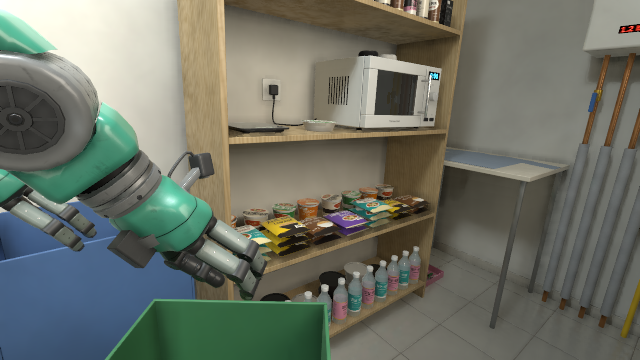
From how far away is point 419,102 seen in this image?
129.2cm

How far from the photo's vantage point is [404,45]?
155.7 cm

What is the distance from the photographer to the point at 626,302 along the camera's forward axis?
1.462 m

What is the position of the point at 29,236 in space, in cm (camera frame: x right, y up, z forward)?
(-71.6, -13.9, 74.3)

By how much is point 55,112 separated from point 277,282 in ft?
4.582

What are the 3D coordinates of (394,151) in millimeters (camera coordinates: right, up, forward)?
(417, 160, 1689)

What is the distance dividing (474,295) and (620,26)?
1400mm

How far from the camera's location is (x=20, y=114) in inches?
6.87

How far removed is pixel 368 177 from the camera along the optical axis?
1.708m

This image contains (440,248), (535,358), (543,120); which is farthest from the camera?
(440,248)

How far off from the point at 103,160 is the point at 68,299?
54.7 cm

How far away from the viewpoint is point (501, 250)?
189.0 centimetres

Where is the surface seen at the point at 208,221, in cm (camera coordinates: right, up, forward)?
(-10.2, -3.8, 27.6)

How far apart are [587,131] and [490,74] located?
2.006 ft

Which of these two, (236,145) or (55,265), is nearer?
(55,265)

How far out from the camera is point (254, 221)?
1.130 meters

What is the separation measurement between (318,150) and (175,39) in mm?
727

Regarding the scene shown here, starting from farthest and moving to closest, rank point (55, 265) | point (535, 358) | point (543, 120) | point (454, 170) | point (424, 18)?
1. point (454, 170)
2. point (543, 120)
3. point (535, 358)
4. point (424, 18)
5. point (55, 265)

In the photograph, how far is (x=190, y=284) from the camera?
0.742 meters

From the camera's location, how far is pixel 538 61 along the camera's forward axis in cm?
162.4

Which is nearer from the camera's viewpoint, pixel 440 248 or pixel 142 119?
pixel 142 119

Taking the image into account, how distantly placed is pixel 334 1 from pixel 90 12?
2.305 ft
